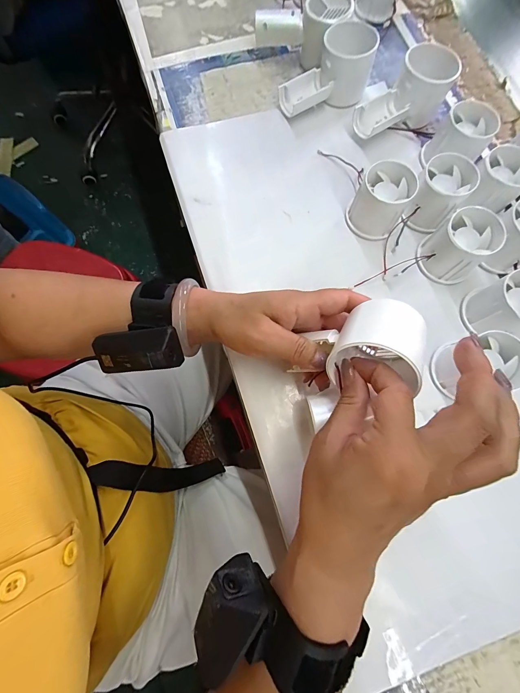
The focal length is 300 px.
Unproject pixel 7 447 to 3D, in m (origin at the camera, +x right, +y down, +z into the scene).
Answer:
(-0.151, 0.060, 0.178)

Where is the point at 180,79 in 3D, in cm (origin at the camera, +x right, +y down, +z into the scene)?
(-10.0, -33.6, 37.4)

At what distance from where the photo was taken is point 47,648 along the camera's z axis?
162 millimetres

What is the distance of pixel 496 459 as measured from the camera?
0.496ft

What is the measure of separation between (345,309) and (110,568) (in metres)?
0.315

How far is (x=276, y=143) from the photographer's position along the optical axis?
1.142 ft

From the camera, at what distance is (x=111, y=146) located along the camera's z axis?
1187mm

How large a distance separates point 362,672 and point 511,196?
43.3cm

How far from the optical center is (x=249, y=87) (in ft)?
1.223

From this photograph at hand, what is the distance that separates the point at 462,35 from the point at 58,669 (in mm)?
756

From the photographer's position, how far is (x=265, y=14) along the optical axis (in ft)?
1.137

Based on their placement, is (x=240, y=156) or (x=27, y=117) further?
(x=27, y=117)

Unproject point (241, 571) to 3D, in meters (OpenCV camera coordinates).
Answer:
(-0.011, 0.131, 0.173)

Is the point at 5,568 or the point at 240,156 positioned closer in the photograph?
the point at 5,568

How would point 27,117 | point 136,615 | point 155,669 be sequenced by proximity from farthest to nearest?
point 27,117, point 155,669, point 136,615

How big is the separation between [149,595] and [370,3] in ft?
2.510

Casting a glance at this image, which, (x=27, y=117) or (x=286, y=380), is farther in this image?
(x=27, y=117)

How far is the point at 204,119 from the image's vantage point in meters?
0.359

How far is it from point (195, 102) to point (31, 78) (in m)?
1.300

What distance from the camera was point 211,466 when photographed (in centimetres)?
41.5

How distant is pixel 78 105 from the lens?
47.23 inches

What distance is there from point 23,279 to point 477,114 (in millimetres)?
475

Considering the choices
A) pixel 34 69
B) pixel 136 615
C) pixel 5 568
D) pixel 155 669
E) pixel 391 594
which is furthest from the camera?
pixel 34 69
